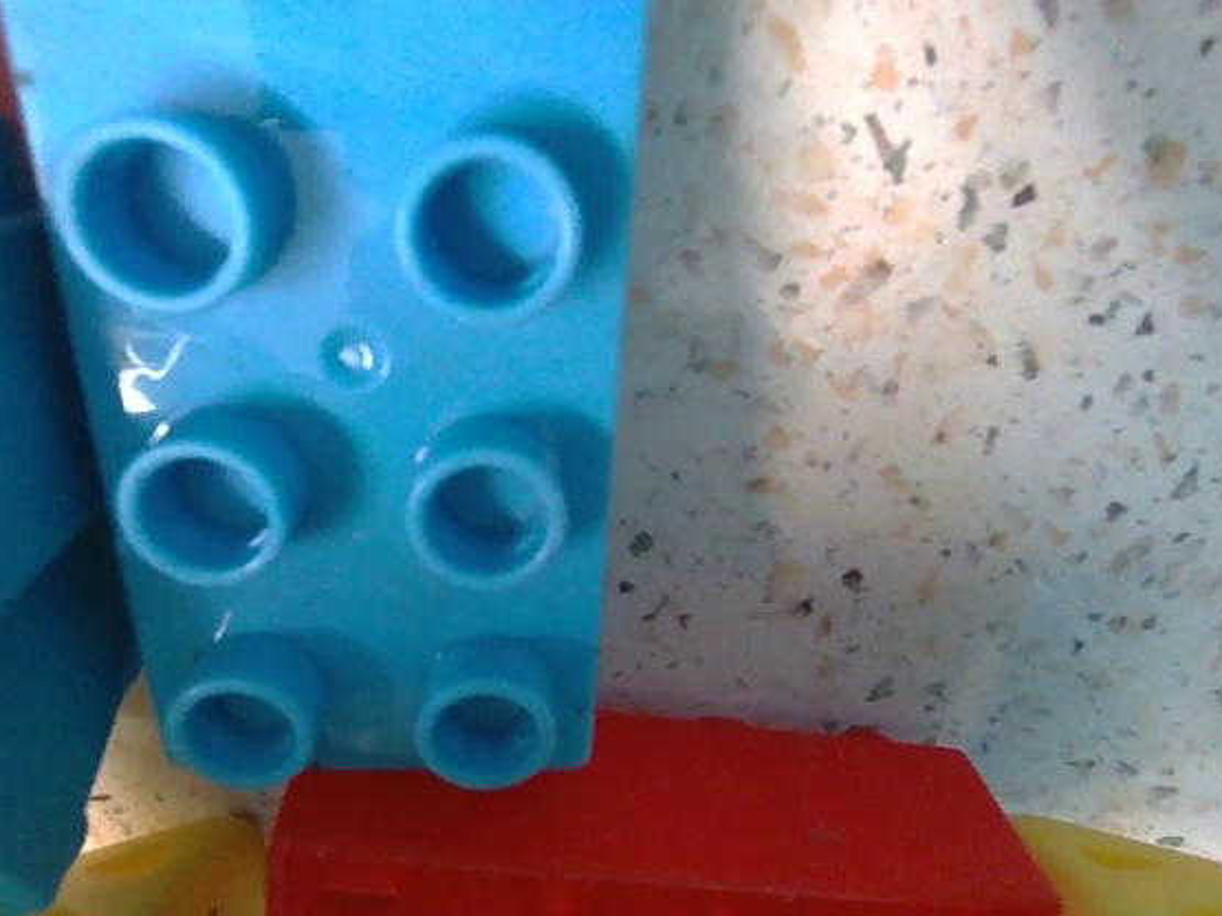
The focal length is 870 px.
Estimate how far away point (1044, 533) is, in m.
0.08
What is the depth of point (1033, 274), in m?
0.07
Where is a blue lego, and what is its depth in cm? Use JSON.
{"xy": [335, 373], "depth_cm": 5.0}
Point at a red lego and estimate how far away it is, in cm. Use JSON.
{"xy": [652, 881], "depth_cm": 6.5}
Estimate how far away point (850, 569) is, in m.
0.08
